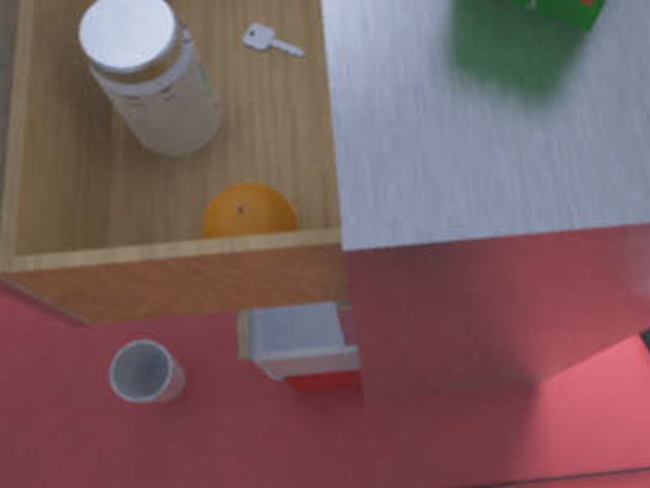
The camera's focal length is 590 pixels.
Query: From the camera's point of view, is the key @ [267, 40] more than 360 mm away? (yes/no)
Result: Yes.
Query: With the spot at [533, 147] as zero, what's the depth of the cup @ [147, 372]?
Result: 575 mm.
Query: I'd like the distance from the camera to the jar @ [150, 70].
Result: 363 mm.
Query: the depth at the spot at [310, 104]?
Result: 456 mm.
